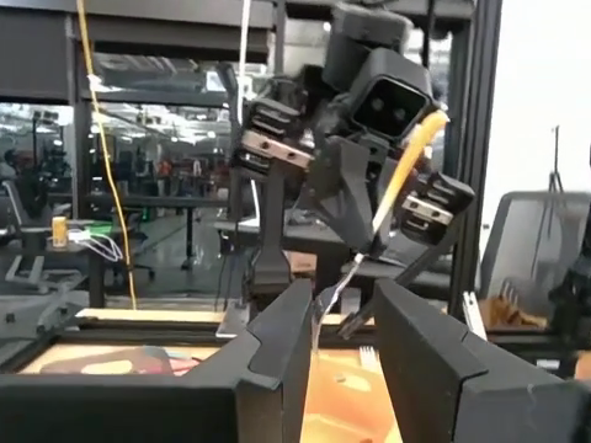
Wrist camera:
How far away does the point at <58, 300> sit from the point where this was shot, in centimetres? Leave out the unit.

299.4

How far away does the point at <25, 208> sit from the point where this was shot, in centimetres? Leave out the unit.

290.0

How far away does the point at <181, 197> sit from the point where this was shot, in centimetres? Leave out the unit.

364.1

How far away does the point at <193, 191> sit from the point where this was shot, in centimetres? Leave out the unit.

365.6

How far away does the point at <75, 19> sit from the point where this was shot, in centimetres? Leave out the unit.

325.1

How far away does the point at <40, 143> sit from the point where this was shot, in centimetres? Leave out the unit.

341.3

